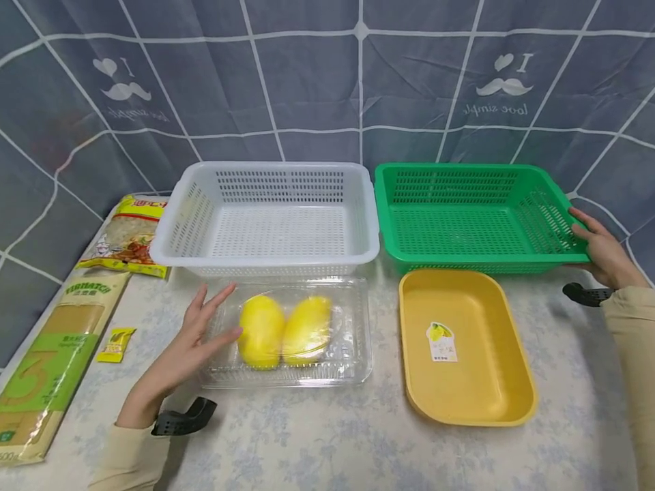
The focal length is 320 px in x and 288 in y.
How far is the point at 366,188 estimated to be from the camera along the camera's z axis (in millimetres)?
588

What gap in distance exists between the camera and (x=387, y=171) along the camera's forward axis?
2.064 feet

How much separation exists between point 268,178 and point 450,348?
0.476m

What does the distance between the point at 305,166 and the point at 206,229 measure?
0.764ft

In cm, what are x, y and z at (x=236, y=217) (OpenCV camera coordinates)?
(-18.5, -6.3, 66.9)

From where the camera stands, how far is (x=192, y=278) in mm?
583

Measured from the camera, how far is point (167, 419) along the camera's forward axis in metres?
0.371

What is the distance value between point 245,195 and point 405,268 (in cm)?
36.7

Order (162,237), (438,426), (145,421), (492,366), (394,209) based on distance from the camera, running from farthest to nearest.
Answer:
(394,209) > (162,237) > (492,366) > (438,426) > (145,421)

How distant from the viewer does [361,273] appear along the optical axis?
1.938ft

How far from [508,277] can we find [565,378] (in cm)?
20.0

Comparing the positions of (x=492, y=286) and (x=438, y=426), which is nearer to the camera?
(x=438, y=426)

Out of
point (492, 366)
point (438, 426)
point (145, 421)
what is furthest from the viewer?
point (492, 366)

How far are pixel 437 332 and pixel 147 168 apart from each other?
671 mm

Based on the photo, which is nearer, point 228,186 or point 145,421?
point 145,421

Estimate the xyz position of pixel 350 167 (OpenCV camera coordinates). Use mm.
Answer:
(46, -171, 634)

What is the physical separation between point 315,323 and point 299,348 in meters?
0.044

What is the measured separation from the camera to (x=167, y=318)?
0.535 metres

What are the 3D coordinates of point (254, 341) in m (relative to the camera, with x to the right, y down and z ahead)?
(-0.102, 0.151, 0.461)

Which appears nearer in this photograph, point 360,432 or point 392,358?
point 360,432

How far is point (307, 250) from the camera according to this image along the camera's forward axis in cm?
61.3

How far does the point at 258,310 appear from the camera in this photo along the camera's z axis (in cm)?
47.4

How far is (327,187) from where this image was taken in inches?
26.16
